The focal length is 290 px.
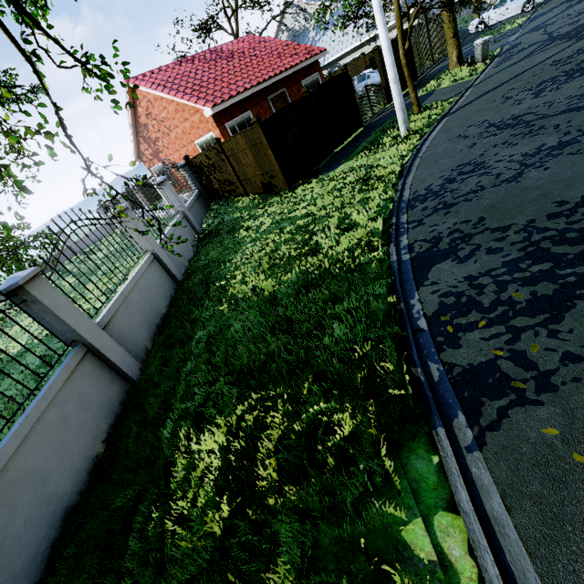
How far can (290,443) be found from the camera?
300 centimetres

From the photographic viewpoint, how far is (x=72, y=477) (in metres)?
3.97

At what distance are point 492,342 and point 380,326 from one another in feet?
4.26

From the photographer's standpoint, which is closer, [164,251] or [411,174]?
[411,174]

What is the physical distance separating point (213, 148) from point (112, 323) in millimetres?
8984

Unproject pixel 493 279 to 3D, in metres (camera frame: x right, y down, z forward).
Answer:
(2.59, -0.16, 3.76)

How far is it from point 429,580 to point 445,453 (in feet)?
2.83

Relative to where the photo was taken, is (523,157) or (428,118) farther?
(428,118)

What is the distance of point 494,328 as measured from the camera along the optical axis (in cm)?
324

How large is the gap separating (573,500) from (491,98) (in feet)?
37.9

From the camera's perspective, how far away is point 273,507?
267 cm

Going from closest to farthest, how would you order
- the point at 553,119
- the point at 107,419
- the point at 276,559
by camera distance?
the point at 276,559 < the point at 107,419 < the point at 553,119

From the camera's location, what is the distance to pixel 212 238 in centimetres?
1075

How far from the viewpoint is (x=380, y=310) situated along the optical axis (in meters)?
4.29

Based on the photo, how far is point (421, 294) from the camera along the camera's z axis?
4.16 meters

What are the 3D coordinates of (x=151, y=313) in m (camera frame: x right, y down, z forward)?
(-3.36, 0.51, 6.96)

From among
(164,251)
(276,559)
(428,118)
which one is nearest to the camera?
(276,559)

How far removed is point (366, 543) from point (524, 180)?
5.98 meters

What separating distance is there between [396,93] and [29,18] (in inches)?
359

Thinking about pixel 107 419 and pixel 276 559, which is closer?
pixel 276 559

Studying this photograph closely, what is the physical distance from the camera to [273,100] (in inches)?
670

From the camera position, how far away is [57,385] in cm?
428

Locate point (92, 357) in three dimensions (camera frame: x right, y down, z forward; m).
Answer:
(-3.43, 1.12, 5.03)
